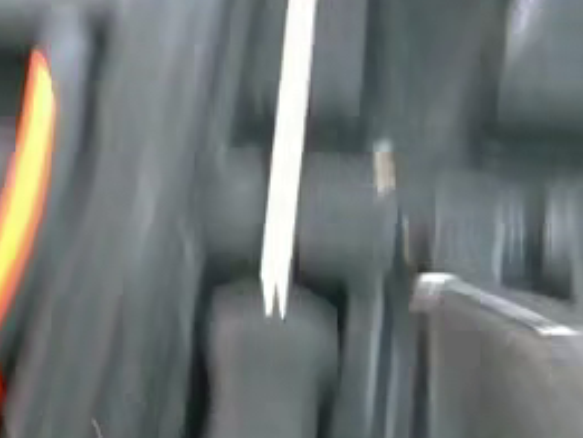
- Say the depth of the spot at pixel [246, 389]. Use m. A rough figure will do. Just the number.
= 0.14
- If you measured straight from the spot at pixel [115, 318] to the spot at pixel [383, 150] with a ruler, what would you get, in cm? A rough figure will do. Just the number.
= 6
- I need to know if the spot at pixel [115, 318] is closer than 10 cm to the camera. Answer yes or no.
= no
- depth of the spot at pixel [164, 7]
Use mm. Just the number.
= 183
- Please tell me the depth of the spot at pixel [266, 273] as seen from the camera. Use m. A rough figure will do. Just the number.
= 0.16
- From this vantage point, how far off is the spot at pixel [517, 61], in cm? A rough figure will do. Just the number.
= 18
